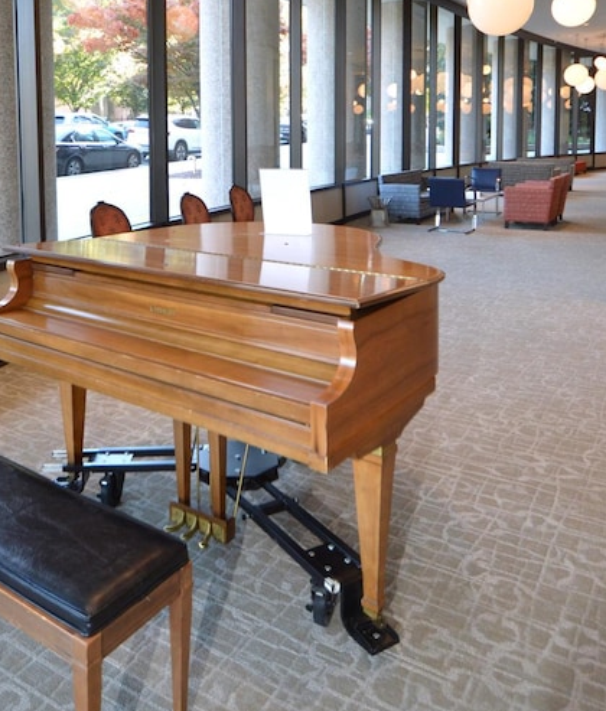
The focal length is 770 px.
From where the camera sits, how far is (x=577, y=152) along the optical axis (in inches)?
1018

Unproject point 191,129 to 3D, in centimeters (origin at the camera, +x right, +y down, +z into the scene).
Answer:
(-106, -215, 711)

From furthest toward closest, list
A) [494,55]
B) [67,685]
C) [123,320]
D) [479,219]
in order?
[494,55]
[479,219]
[123,320]
[67,685]

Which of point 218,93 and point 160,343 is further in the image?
point 218,93

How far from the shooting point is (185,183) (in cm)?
718

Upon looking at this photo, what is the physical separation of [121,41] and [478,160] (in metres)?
14.5

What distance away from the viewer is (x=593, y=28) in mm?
19779

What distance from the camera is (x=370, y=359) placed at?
77.5 inches

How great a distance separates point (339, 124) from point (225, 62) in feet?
12.9

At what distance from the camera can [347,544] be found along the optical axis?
2.69 metres

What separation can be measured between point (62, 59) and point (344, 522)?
3846 mm

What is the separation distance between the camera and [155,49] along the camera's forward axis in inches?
241

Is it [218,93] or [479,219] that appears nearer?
[218,93]

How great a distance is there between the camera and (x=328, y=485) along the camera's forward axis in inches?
129

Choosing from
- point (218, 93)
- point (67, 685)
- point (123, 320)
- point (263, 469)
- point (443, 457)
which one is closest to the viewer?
point (67, 685)

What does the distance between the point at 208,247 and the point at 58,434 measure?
1388mm

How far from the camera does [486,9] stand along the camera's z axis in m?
5.60

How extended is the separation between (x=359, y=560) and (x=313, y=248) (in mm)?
1172

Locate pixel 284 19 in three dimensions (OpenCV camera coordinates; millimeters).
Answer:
(-217, -4076, 9120)

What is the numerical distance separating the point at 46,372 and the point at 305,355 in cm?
97

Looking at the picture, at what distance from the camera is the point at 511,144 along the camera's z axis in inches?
832

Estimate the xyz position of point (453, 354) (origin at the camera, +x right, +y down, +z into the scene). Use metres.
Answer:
(1.00, -0.01, 5.25)

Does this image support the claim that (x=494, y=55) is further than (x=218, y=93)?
Yes
